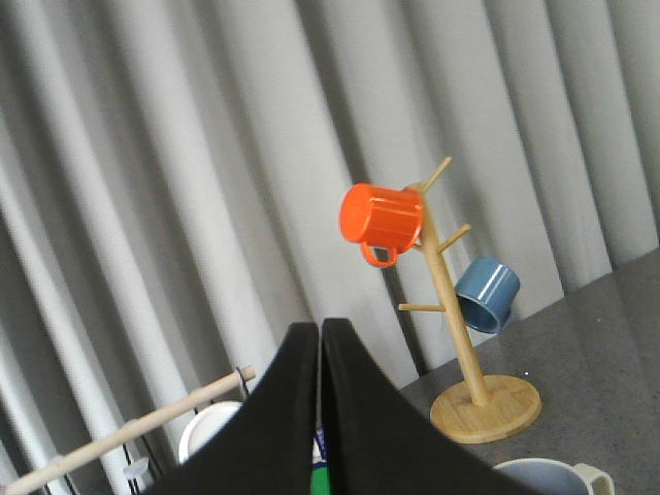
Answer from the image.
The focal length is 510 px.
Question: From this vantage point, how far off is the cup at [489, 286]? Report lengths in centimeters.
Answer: 60.5 cm

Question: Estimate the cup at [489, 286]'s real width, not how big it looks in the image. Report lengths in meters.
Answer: 0.066 m

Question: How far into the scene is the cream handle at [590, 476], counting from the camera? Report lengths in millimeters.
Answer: 332 mm

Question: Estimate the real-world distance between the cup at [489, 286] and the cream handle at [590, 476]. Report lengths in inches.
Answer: 11.3 in

